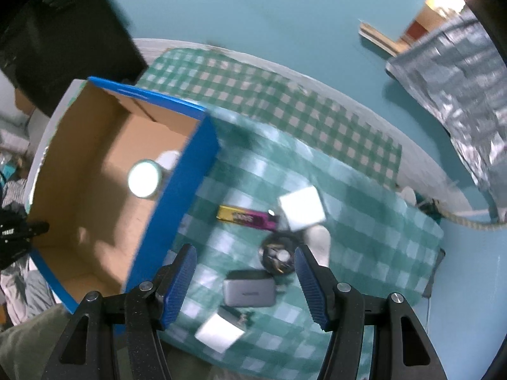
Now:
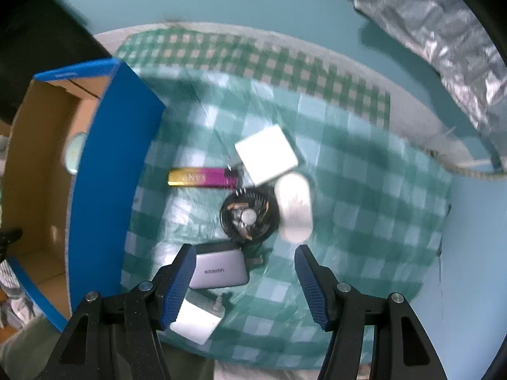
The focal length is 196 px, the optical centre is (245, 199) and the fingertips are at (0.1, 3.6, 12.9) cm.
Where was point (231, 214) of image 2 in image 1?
[269, 251]
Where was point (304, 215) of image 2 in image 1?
[323, 258]
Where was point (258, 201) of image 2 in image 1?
[291, 244]
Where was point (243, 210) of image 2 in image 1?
[279, 249]
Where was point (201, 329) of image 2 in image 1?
[225, 340]
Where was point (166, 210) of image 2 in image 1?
[210, 238]
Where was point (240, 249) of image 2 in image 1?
[273, 278]
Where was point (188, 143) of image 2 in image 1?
[238, 186]
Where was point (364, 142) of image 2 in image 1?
[375, 203]
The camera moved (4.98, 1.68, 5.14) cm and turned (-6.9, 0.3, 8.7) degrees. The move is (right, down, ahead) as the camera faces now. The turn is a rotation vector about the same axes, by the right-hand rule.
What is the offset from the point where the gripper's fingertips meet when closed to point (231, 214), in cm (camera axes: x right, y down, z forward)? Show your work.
Match in image 1: (269, 251)
Lens distortion: small
Without the rotation = (269, 251) rotated by (6.9, -0.3, -8.7) degrees = (273, 222)
Parallax in x = 273 − 231 = 42 px
Pixels from centre = 273 − 245 = 28 px
Depth = (focal length × move right − pixels from centre × move ahead) / parallax = (196 × 4.98 − 28 × 5.14) / 42 = (976.08 − 143.92) / 42 = 832.16 / 42 = 19.8 cm
Right of the camera = (x − centre x) × depth / focal length = (231 − 245) × 19.8 / 196 = -1.4 cm
Down from the camera = (y − centre y) × depth / focal length = (214 − 199) × 19.8 / 196 = 1.5 cm
From the fingertips = (right, down, depth) − fingertips = (-1.4, 1.5, 19.8) − (0.1, 3.6, 12.9) = (-1.5, -2.1, 6.9) cm
Between the fingers? no
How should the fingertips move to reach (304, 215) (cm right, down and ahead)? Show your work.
Match in image 1: (323, 258)
Lens distortion: too large to triangulate
Depth ≈ 18.9 cm
Right of the camera ≈ 5.9 cm
Down from the camera ≈ 1.7 cm
From the fingertips = (right, down, depth) − fingertips = (5.9, 1.7, 18.9) − (0.1, 3.6, 12.9) = (5.8, -1.9, 6.0) cm
Between the fingers? no
